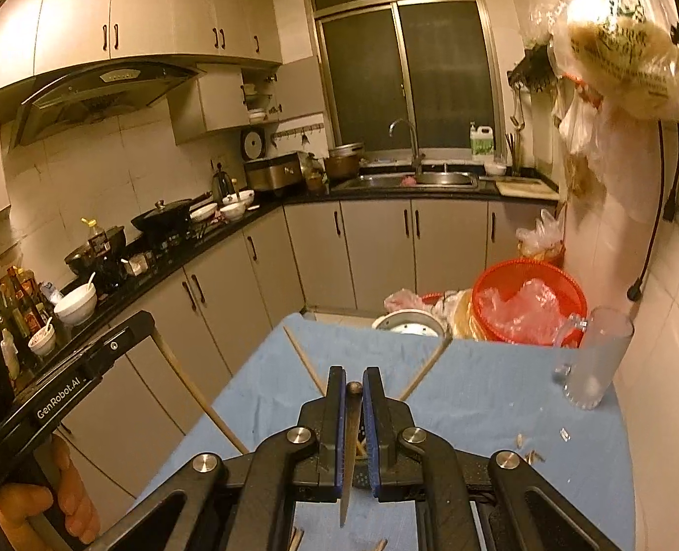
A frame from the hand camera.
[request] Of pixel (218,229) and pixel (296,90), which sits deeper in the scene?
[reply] Pixel (296,90)
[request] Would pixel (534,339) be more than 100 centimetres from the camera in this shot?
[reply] No
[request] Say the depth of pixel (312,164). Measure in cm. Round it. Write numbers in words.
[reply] One hundred eighty-seven centimetres
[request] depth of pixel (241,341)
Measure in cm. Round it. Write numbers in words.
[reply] One hundred forty-four centimetres
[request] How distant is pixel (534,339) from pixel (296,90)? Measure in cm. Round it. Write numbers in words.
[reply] Two hundred four centimetres
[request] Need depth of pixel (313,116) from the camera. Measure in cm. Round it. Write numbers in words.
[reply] One hundred eighty-nine centimetres
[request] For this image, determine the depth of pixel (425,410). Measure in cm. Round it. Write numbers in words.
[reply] Forty-one centimetres
